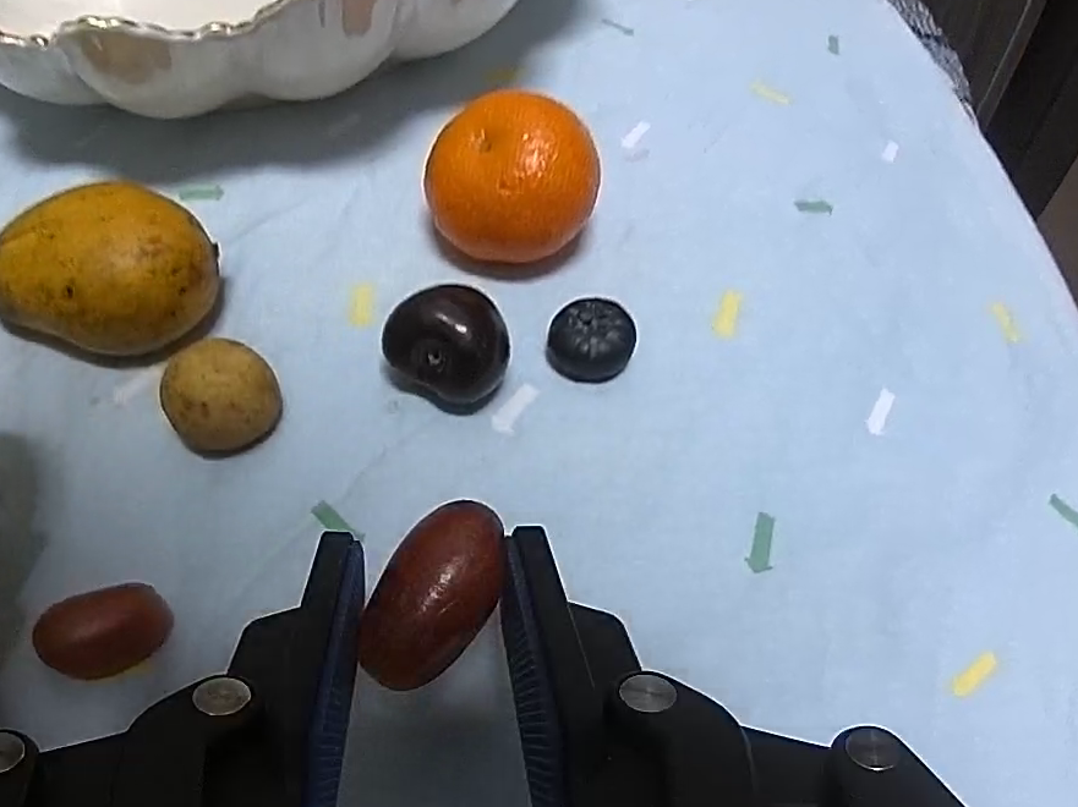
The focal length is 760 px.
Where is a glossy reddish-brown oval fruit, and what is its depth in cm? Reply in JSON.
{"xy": [434, 596], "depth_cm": 10.6}
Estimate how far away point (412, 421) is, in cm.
17.7
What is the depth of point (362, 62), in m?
0.21
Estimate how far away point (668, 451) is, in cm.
16.8
